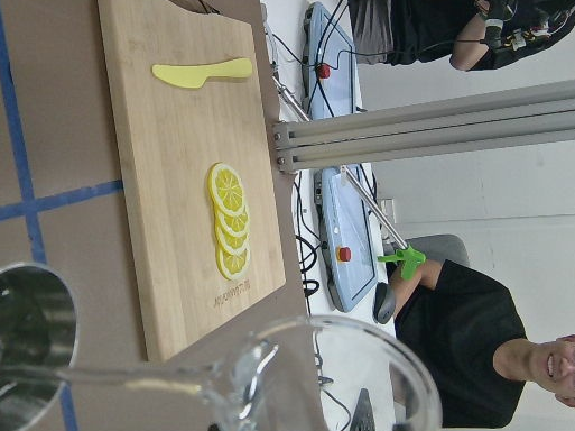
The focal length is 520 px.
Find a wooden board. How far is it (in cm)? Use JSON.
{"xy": [175, 130], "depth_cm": 49.4}
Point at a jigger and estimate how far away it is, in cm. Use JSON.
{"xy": [8, 315], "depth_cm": 16.8}
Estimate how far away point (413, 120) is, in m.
0.601
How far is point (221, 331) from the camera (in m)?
0.553
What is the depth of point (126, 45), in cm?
44.8
